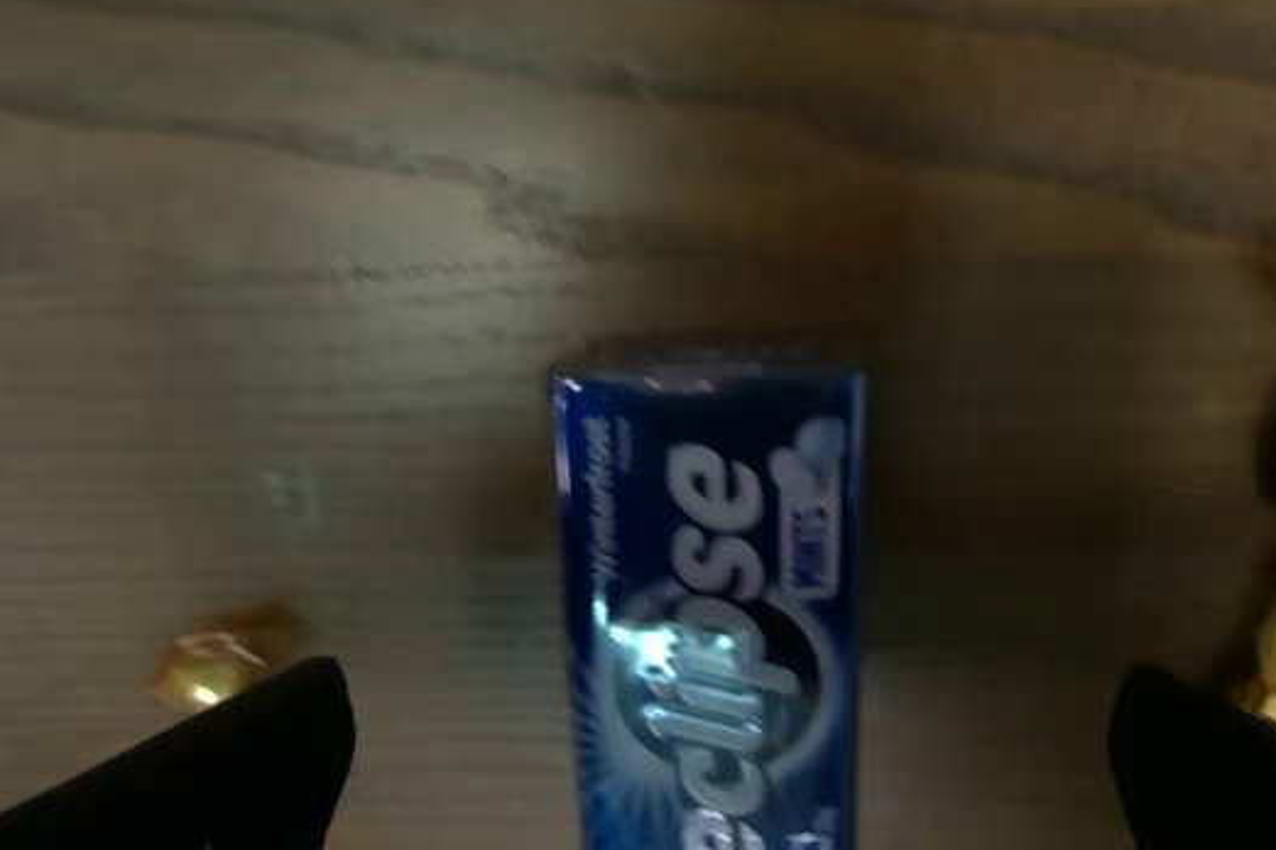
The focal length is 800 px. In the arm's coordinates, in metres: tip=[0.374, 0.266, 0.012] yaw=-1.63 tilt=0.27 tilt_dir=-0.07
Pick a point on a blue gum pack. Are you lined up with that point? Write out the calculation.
Blue gum pack: pixel (711, 616)
Spot straight below the gripper: (740, 663)
Error right in the image ≈ -0.003 m
Error up in the image ≈ 0.008 m
Image right, in the arm's axes = (cos(yaw), sin(yaw)) = (cos(-1.63), sin(-1.63)) = (-0.059, -0.998)
Image up, in the arm's axes = (-sin(yaw), cos(yaw)) = (0.998, -0.059)
Move = error right * image right + error up * image up = -0.003 * (-0.059, -0.998) + 0.008 * (0.998, -0.059) = (0.008, 0.003) m
Target = tip + move = (0.374, 0.266) + (0.008, 0.003) = (0.382, 0.269) m
Length of the move = sqrt(0.008^2 + 0.003^2) = 0.009 m
Lined up (within 0.02 m)? 0.009 < 0.02, so yes
